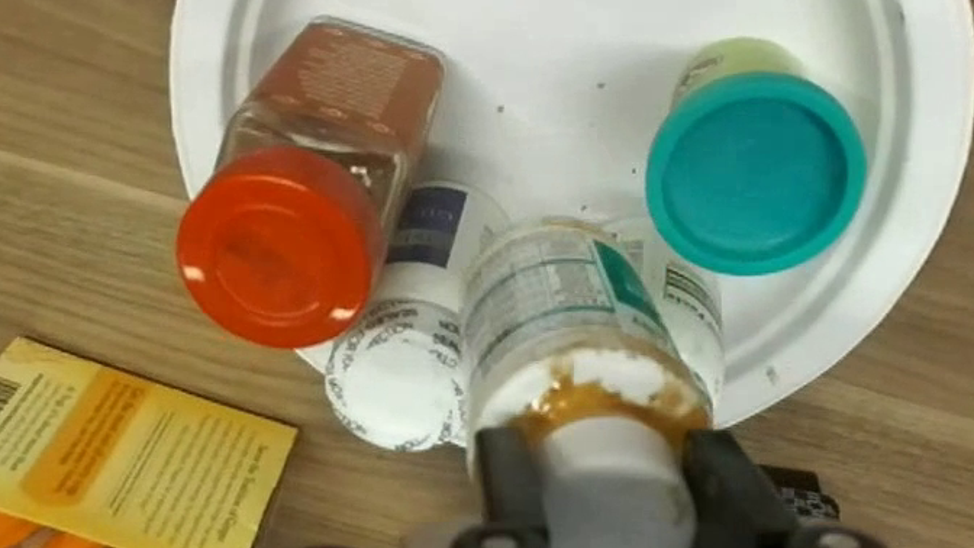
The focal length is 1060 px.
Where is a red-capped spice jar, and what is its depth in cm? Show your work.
Pixel: (292, 215)
Edges: (220, 149), (398, 216)
Span in the image = √((398 - 220)² + (216 - 149)²) = 190 px
True span ≈ 4.3 cm
Distance = focal length · true span / span in the image = 1060 · 4.3 / 190 = 24.0 cm
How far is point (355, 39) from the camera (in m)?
0.293
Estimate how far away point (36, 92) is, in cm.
34.0
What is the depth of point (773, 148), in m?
0.252
